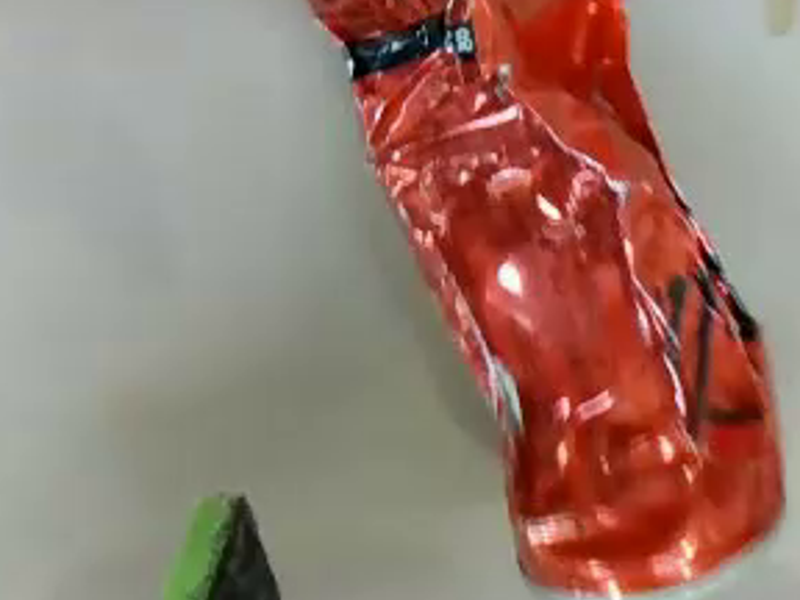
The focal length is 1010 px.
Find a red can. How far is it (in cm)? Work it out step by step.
Location: (526, 265)
Edges: (415, 254), (668, 172)
Size in pixels = √((668 - 415)² + (254 - 172)²) = 266 px
True size ≈ 4.2 cm
Depth = focal length × true size / size in pixels = 1010 × 4.2 / 266 = 15.9 cm
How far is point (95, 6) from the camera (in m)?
0.178
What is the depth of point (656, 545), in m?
0.154
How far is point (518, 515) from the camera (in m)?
0.163
